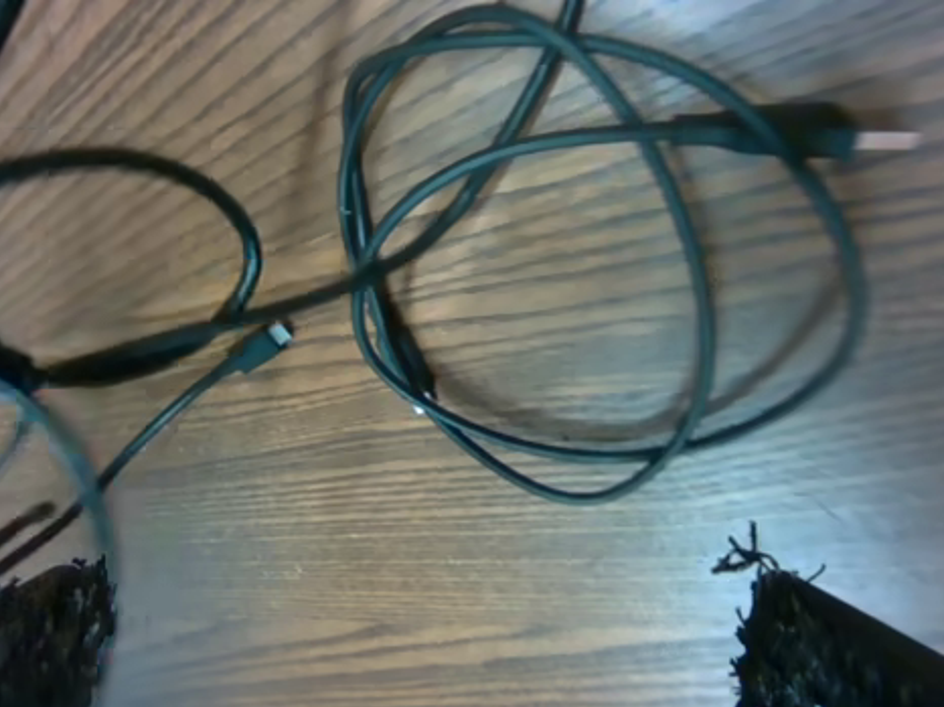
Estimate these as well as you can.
Give the vertical distance between the gripper's pointing direction and the silvery plug at 861,138 in the hand-mounted camera view.
Options: down by 56 mm | up by 56 mm
up by 56 mm
Along the gripper's pointing direction, would the silvery plug at 861,138 lie beyond a 60 mm advance?
Options: Yes | No
Yes
Side of the silvery plug at 861,138 with respect to the end effector: left or right?
Options: right | left
right
